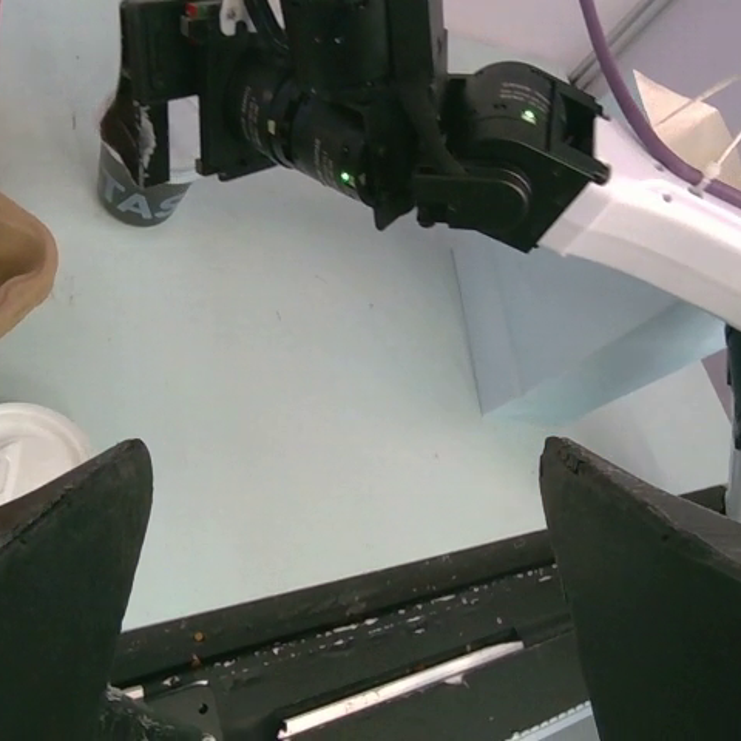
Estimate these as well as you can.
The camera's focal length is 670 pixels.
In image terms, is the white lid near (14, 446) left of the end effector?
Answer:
Yes.
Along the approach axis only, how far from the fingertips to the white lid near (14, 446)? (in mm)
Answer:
152 millimeters.
